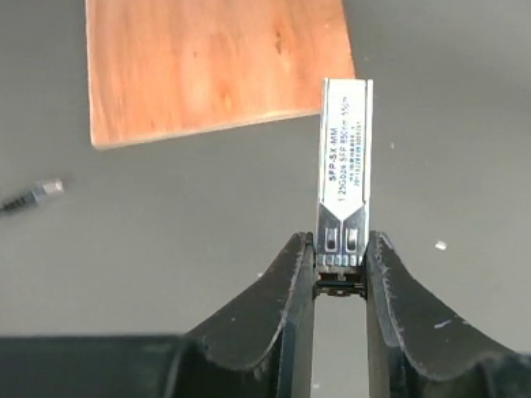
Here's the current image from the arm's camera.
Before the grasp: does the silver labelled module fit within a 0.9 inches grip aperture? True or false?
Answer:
True.
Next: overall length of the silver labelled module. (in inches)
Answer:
1.9 inches.
